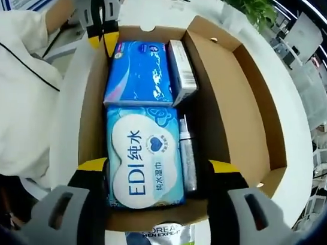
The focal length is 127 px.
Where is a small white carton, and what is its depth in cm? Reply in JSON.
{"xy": [182, 75], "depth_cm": 18.4}
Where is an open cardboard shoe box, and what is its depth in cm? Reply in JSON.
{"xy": [251, 97], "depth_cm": 20.0}
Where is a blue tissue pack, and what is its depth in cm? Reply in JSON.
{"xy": [141, 74], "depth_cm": 18.5}
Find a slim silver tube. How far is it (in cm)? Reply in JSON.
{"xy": [188, 154], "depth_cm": 16.6}
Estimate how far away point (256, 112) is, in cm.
18.6
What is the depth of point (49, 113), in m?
0.21
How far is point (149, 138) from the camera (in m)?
0.14
